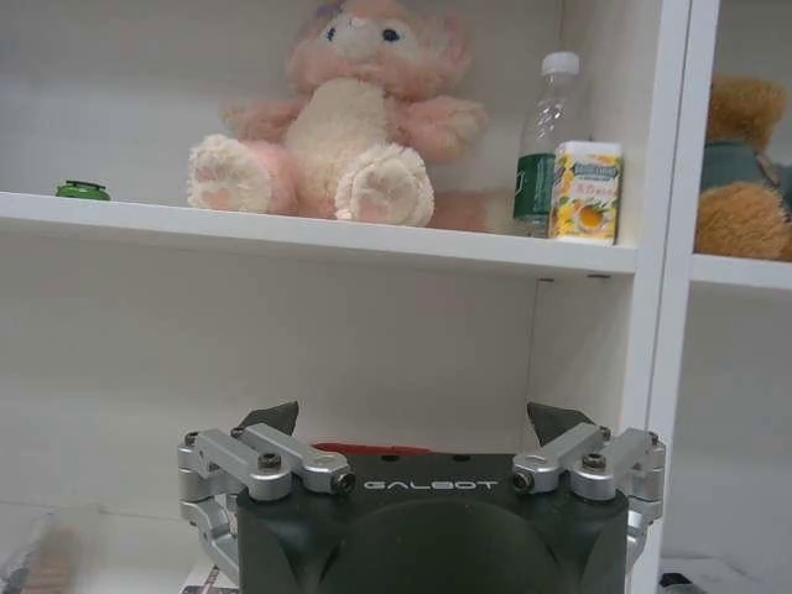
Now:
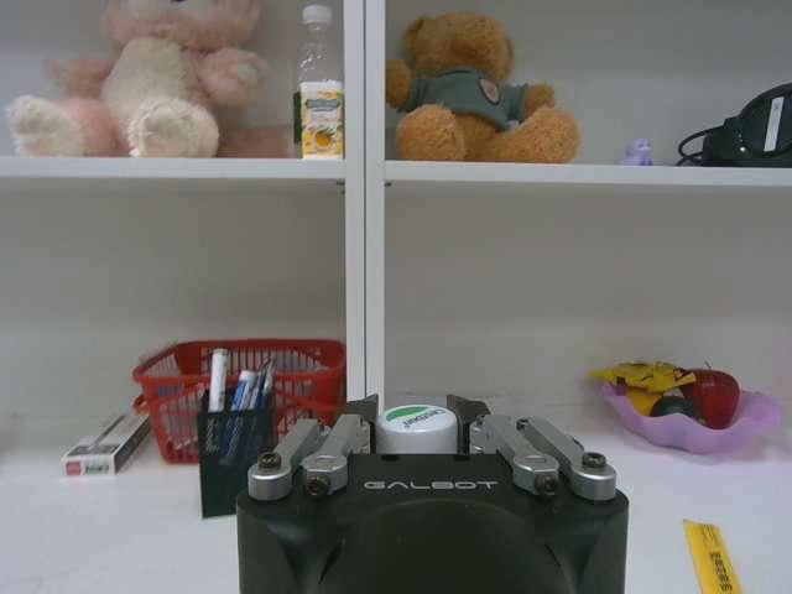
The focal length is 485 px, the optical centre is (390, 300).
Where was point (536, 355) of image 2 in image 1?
[763, 510]
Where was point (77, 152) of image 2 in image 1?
[262, 207]
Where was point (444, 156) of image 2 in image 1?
[766, 253]
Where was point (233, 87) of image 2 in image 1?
[448, 143]
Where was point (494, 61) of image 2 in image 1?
[766, 133]
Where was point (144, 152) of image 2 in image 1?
[355, 214]
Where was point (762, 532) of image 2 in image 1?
out of view
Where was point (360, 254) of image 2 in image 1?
[645, 381]
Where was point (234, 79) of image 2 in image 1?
[451, 134]
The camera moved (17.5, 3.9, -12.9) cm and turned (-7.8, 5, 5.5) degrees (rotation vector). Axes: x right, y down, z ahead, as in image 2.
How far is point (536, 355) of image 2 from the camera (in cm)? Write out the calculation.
Match in image 1: (763, 510)
Lens distortion: small
Without the rotation = (763, 510) rotated by (7.8, -5, -5.5) degrees = (700, 395)
Disparity in x = 700 - 536 = 164 px
Pixels from centre = 700 - 390 = 310 px
Depth = (focal length * move right - pixels from centre * move ahead) / disparity = (485 * 17.5 - 310 * (-12.9)) / 164 = (8487.5 - (-3999)) / 164 = 12486.5 / 164 = 76.1 cm
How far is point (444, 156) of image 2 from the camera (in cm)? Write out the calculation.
Match in image 1: (766, 253)
Lens distortion: small
Without the rotation = (766, 253) rotated by (7.8, -5, -5.5) degrees = (702, 157)
Disparity in x = 702 - 444 = 258 px
Pixels from centre = 702 - 390 = 312 px
Depth = (focal length * move right - pixels from centre * move ahead) / disparity = (485 * 17.5 - 312 * (-12.9)) / 258 = (8487.5 - (-4024.8)) / 258 = 12512.3 / 258 = 48.5 cm
